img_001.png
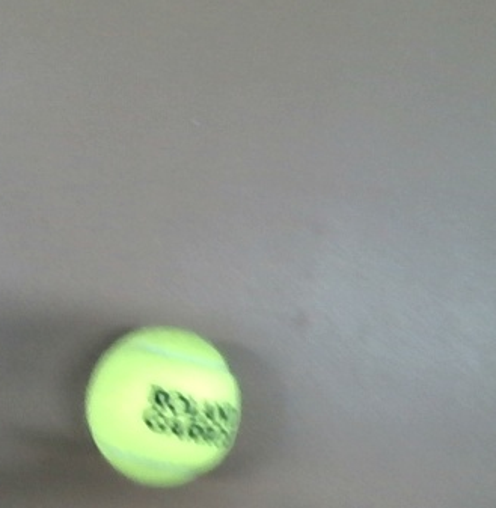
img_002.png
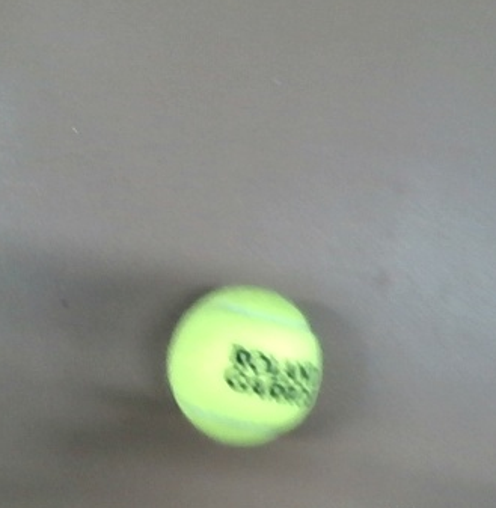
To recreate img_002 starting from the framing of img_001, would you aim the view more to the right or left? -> left
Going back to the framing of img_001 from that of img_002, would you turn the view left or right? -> right
